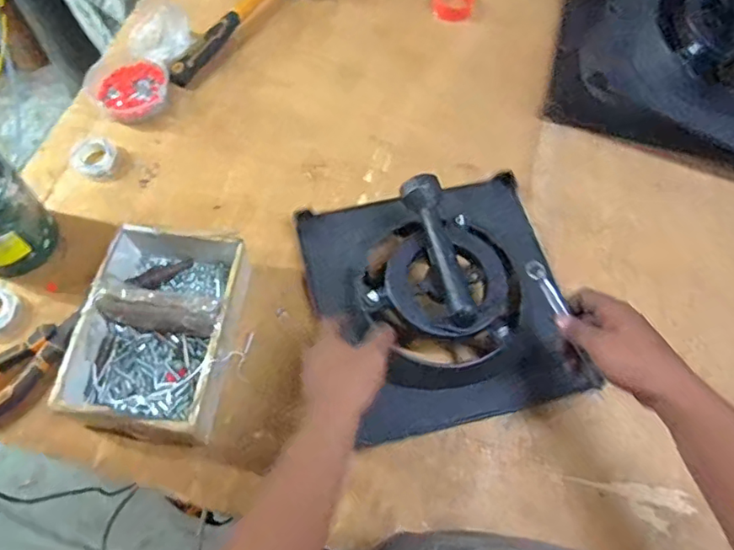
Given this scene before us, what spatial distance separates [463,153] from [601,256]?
0.233 metres

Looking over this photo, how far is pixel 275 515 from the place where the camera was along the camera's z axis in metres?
0.410

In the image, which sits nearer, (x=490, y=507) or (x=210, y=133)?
(x=490, y=507)

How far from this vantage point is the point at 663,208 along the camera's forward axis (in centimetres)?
78.2

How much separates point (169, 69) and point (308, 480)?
0.620 m

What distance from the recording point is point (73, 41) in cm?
141.1

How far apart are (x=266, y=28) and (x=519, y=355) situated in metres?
0.630

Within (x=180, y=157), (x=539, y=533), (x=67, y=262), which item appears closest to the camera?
(x=539, y=533)

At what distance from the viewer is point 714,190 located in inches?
31.77

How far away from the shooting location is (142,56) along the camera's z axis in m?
0.795

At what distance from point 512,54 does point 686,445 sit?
63.6 centimetres

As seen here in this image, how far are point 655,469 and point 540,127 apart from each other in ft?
1.576

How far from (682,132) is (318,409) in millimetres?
659

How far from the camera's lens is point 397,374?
0.621 m

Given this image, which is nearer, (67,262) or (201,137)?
(67,262)

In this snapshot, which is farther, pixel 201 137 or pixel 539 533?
pixel 201 137

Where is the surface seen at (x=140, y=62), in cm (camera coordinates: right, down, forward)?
(-33.4, -31.2, 79.7)

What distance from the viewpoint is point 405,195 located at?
64.4 centimetres

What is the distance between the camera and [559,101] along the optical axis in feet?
2.836

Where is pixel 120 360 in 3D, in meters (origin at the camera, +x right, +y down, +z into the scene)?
(-0.273, 0.095, 0.608)

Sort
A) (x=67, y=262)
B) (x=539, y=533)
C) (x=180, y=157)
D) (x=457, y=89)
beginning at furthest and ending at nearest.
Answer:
(x=457, y=89) → (x=180, y=157) → (x=67, y=262) → (x=539, y=533)

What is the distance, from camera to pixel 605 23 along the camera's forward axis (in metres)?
0.809

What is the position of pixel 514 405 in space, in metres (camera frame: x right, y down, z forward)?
(0.161, 0.143, 0.615)
